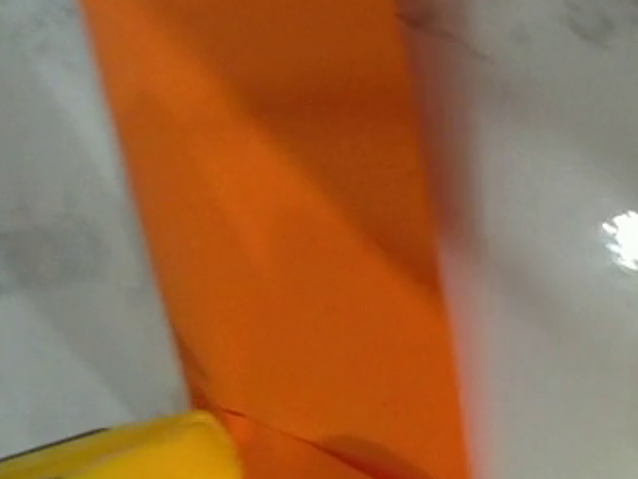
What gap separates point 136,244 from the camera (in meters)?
0.207

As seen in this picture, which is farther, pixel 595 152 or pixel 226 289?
pixel 226 289

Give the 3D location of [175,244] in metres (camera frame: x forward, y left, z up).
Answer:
(0.173, 0.031, -0.001)

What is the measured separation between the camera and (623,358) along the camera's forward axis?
0.099m

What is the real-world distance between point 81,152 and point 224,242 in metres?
0.082

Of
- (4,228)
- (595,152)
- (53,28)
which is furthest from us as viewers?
(4,228)

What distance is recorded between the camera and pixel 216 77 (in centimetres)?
14.6

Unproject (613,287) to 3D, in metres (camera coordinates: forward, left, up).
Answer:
(0.098, -0.039, -0.006)

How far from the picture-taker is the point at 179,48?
0.152 meters

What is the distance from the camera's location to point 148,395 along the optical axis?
22.2cm

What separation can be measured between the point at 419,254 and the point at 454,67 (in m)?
0.029

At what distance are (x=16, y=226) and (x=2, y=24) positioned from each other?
0.224ft

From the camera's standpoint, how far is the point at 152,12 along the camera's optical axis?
0.155m

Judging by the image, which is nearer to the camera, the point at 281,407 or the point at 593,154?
the point at 593,154

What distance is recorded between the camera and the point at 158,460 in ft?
0.518

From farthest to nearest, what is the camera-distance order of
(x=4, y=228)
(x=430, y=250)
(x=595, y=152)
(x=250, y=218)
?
(x=4, y=228)
(x=250, y=218)
(x=430, y=250)
(x=595, y=152)

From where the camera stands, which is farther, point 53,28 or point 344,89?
point 53,28

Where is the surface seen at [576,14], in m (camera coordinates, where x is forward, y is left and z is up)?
(0.095, -0.032, 0.028)

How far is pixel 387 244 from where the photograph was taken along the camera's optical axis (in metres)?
0.127

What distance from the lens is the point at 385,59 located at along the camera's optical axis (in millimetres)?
118

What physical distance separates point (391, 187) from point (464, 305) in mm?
22

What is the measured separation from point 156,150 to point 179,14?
3.1 cm
